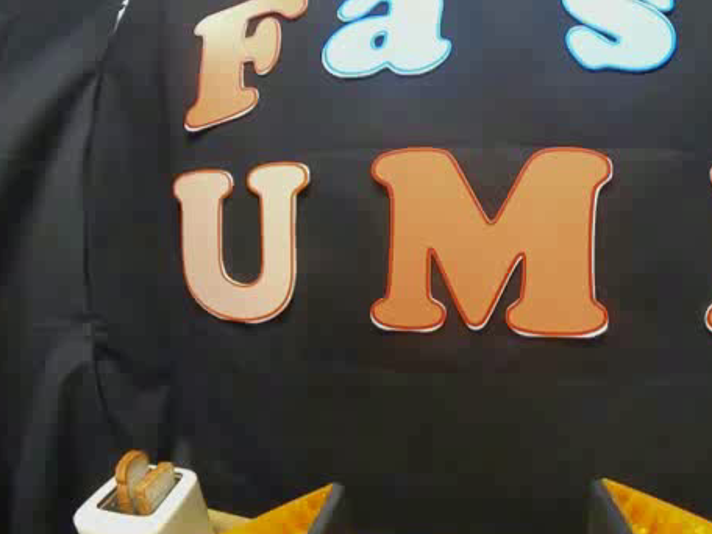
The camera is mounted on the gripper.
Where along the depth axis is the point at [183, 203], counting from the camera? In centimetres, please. 94.7 centimeters.
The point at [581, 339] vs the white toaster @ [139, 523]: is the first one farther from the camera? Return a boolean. True
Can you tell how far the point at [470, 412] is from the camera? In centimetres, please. 75.4 centimeters.
